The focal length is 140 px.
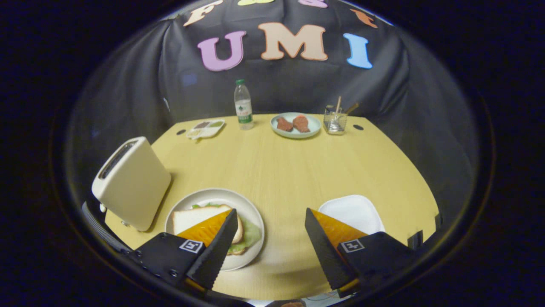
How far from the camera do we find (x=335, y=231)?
0.091m

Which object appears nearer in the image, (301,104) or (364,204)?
(364,204)

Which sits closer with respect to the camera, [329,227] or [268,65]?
[329,227]

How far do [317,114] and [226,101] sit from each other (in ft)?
1.844

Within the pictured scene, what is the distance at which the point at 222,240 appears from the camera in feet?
0.285

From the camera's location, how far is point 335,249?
6.7 centimetres

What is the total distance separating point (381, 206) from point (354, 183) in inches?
4.09

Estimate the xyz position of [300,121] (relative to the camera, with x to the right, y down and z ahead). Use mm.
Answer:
(103, -187, 575)

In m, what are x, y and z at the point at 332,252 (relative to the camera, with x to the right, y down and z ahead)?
(0.035, 0.068, 0.064)

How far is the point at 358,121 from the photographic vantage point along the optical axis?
26.86 inches

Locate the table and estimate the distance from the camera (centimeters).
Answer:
(289, 171), 36.5 centimeters

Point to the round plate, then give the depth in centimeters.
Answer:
[213, 197], 27.1 centimeters

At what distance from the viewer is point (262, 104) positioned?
2.566 feet

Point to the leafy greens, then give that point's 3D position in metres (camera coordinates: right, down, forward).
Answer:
(251, 233), at (-0.044, 0.149, 0.209)

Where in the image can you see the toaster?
(132, 183)

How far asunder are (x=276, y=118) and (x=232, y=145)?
25.4 cm

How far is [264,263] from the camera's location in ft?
0.564

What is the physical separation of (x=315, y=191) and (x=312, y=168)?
9.0 centimetres

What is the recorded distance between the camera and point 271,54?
0.557 m

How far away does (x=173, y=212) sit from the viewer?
0.212m

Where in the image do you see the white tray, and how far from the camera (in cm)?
[353,211], 24.1 cm

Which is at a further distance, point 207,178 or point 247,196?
point 207,178
